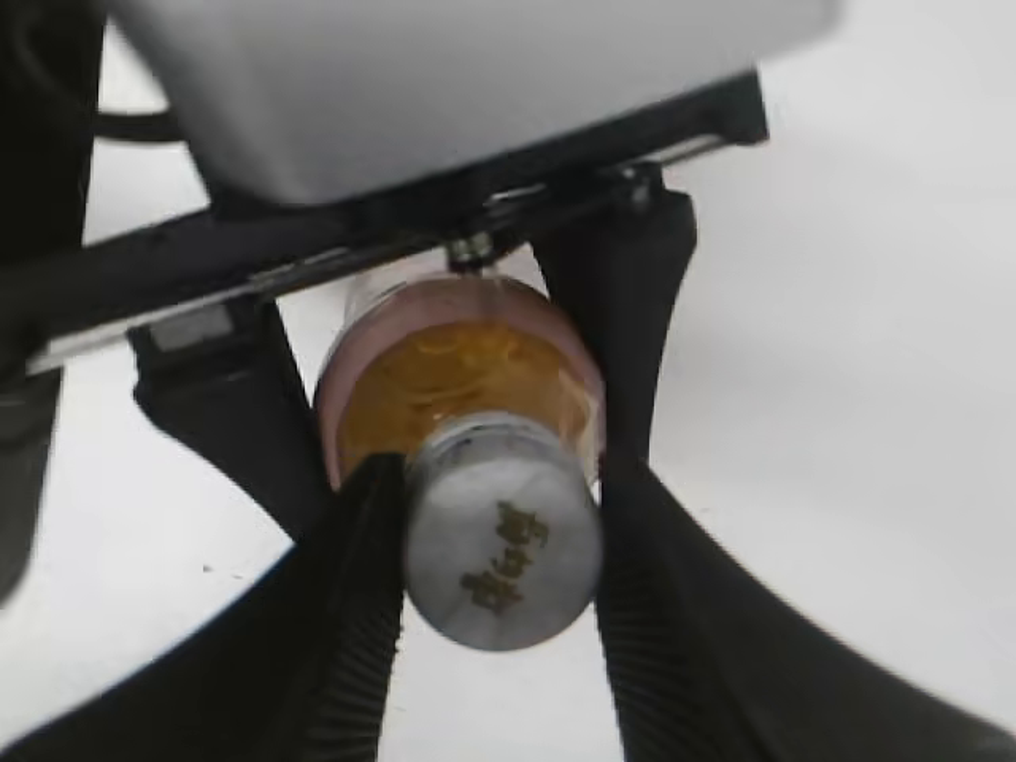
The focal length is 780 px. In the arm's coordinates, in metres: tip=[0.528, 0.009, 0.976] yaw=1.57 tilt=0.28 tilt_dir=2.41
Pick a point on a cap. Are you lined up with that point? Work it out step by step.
Cap: pixel (504, 551)
Spot straight below the gripper: (504, 515)
Offset right in the image ≈ -0.004 m
Offset up in the image ≈ 0.003 m
Image right, in the arm's axes = (cos(yaw), sin(yaw)) = (cos(1.57), sin(1.57)) = (0.001, 1.000)
Image up, in the arm's axes = (-sin(yaw), cos(yaw)) = (-1.000, 0.001)
Move = offset right * image right + offset up * image up = -0.004 * (0.001, 1.000) + 0.003 * (-1.000, 0.001) = (-0.003, -0.004) m
Target = tip + move = (0.528, 0.009) + (-0.003, -0.004) = (0.525, 0.005) m
Distance to move = sqrt((-0.003)^2 + (-0.004)^2) = 0.005 m
Lined up (within 0.02 m)? 0.005 < 0.02, so yes
